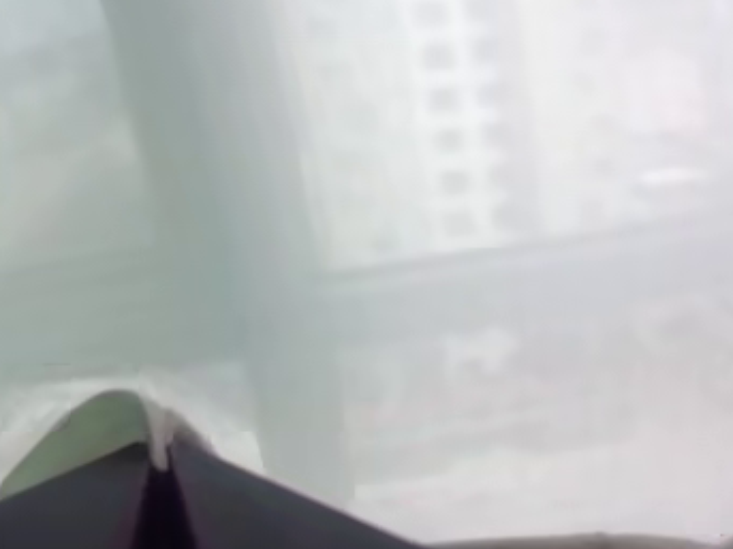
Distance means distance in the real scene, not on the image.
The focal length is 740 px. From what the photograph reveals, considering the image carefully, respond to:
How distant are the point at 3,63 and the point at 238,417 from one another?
1.343ft

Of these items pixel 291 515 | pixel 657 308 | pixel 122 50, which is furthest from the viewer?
pixel 657 308

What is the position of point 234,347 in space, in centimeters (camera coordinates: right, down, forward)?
(-12.5, 6.9, 69.0)

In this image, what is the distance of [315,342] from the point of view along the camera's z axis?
700mm

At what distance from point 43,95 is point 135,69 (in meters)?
0.085

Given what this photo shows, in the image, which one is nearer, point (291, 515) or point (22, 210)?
point (291, 515)

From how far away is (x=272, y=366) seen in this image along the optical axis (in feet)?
2.309

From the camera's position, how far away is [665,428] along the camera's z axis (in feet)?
2.542

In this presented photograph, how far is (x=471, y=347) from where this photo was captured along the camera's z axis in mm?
723

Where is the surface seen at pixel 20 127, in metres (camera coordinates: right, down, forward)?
(-0.296, -0.131, 0.581)

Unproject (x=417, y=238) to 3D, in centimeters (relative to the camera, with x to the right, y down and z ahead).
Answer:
(4.7, -3.3, 67.3)

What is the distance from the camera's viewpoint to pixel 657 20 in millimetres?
621

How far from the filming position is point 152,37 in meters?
0.572

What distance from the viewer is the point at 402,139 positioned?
2.084 feet

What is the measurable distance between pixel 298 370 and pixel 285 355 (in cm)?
2.1

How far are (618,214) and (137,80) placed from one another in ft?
1.519

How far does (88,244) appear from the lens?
0.627 metres

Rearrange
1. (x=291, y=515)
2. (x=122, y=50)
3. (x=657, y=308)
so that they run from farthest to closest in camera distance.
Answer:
(x=657, y=308) → (x=122, y=50) → (x=291, y=515)

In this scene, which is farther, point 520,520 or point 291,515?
point 520,520

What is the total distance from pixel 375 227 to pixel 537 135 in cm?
17.1

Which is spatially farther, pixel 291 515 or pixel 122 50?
pixel 122 50

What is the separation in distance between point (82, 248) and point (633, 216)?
0.526 metres

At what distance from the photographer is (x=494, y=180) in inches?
25.96
